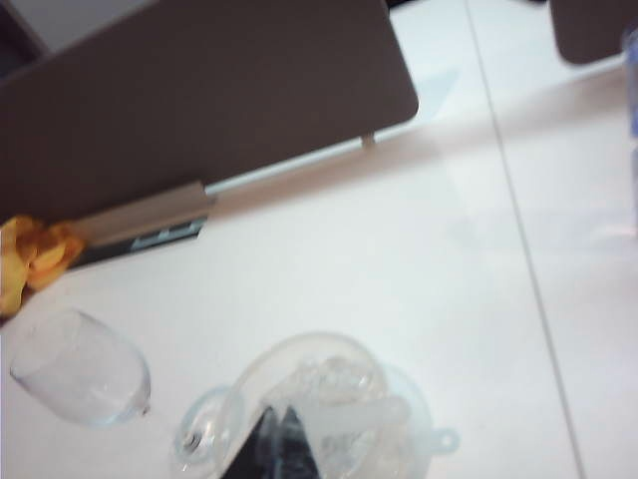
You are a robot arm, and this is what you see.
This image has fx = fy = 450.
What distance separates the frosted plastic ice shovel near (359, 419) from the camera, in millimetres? Looks like 350 millimetres.
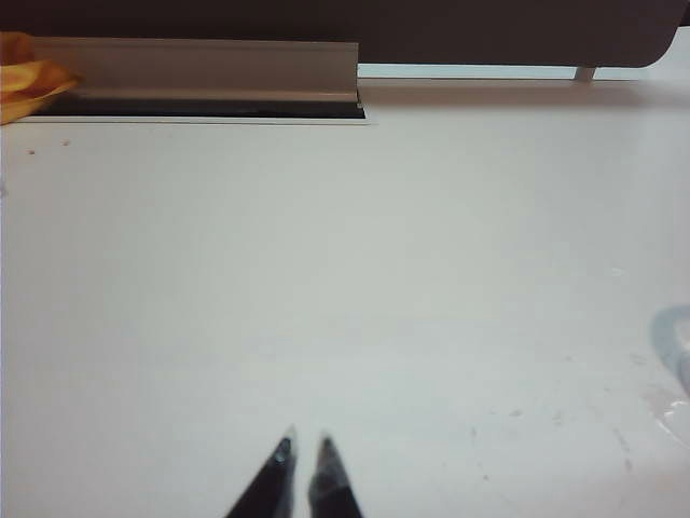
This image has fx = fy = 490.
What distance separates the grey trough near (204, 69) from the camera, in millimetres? Looks like 586 millimetres.
